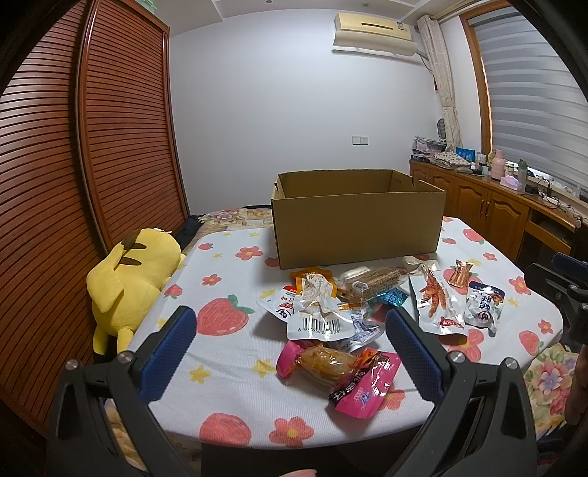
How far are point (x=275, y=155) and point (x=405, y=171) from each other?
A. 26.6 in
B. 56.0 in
B
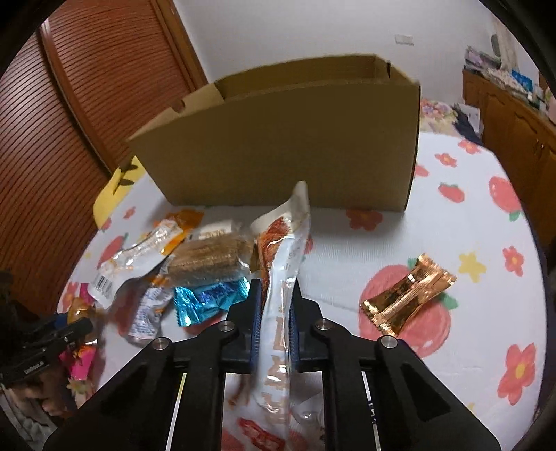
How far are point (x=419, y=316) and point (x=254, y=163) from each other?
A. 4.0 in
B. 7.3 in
B
